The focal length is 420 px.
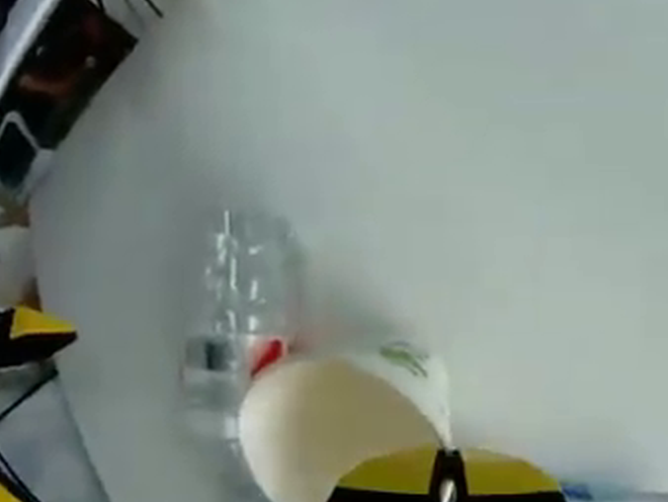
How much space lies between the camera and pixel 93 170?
0.37 metres

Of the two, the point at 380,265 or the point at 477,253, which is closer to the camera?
the point at 477,253

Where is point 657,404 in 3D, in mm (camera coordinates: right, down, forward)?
(148, 74, 144)

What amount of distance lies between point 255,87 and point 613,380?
0.30 metres

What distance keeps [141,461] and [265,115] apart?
26.9 cm

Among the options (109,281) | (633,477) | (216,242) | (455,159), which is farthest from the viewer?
(109,281)

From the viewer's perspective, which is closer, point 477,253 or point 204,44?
point 477,253

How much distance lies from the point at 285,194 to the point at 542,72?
0.558 ft

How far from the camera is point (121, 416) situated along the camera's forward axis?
28.5 cm

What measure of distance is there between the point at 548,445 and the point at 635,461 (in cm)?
4.6

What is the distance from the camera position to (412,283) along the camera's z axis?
209 millimetres

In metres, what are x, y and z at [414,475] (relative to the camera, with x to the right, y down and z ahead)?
(0.017, 0.055, 0.091)

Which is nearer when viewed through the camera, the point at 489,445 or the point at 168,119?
the point at 489,445

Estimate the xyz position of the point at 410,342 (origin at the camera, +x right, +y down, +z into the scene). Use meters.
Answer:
(0.037, 0.046, 0.203)

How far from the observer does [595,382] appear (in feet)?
0.53

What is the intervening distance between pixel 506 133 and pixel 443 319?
10.6 centimetres

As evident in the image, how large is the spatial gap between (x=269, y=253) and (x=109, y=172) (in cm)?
24.0

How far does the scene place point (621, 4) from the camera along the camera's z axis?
7.54 inches

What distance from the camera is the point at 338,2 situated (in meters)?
0.28

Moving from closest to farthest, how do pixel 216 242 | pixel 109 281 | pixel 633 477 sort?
pixel 633 477, pixel 216 242, pixel 109 281

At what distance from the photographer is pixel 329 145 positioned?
251 millimetres

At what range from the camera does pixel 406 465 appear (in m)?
0.10

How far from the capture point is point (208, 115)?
1.009ft
